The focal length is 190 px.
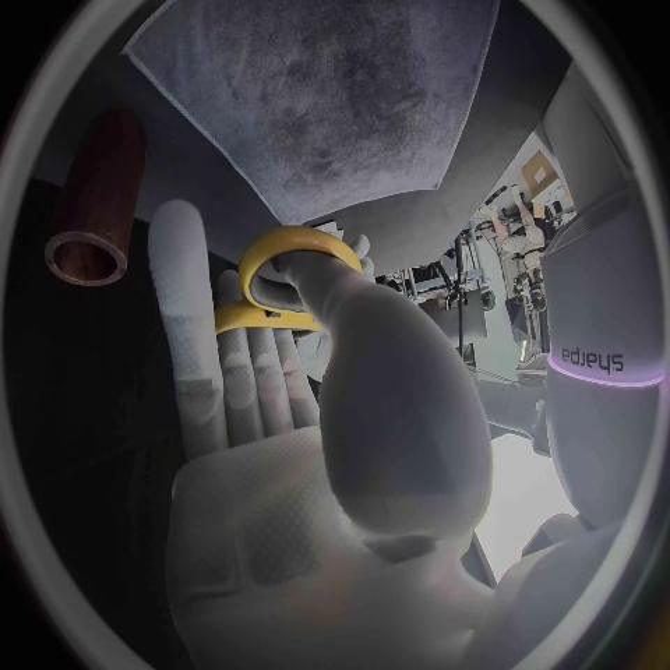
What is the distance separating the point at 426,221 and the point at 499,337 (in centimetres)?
309.3

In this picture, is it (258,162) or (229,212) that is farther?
(229,212)

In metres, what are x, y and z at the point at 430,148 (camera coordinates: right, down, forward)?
(0.141, -0.209, 0.193)

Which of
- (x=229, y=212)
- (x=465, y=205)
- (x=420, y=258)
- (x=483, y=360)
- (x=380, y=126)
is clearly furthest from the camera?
(x=483, y=360)

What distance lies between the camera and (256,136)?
14.9 centimetres

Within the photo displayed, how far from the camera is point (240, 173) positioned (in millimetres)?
187

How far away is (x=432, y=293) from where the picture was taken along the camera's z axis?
1465 millimetres

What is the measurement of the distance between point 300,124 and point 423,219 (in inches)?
13.25

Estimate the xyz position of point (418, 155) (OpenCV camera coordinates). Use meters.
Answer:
(0.126, -0.206, 0.207)

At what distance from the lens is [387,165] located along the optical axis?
0.735ft

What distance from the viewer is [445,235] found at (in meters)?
0.459

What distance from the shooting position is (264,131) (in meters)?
0.148

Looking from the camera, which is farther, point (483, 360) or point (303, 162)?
point (483, 360)

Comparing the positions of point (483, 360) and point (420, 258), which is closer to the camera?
point (420, 258)

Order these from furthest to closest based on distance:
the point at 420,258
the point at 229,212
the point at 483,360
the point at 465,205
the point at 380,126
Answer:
1. the point at 483,360
2. the point at 420,258
3. the point at 465,205
4. the point at 229,212
5. the point at 380,126

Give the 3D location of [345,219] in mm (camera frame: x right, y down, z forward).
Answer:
(29, -178, 340)

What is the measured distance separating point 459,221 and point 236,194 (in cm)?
50.8

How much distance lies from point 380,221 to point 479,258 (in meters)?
1.455

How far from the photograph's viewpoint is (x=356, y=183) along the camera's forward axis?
0.253 meters

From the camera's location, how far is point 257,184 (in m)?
0.214

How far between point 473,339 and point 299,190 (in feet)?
5.000

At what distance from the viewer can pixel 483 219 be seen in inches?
66.58

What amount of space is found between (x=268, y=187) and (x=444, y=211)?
372 mm
